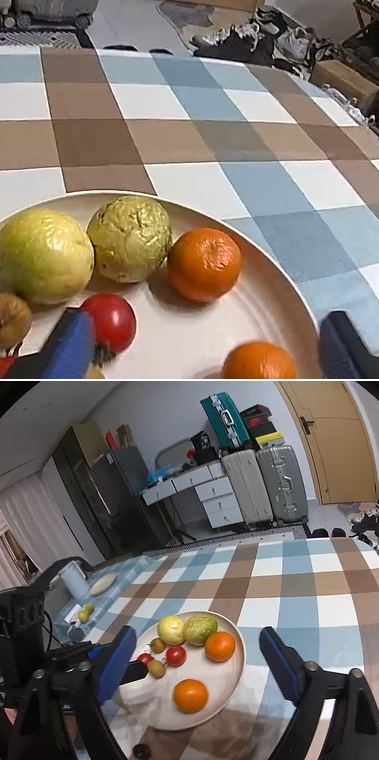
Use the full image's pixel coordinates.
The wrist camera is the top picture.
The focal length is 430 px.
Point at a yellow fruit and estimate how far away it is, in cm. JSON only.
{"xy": [41, 257], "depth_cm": 21.7}
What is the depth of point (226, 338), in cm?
26.0
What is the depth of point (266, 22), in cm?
245.1
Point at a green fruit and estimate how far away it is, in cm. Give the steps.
Location: (130, 240)
Endpoints: (122, 196), (140, 283)
Apparent span = √((140 − 122)² + (283 − 196)²) = 89 px
Real span ≈ 5.4 cm
Depth = focal length × real span ÷ apparent span = 430 × 5.4 ÷ 89 = 26.1 cm
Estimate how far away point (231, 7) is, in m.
2.682
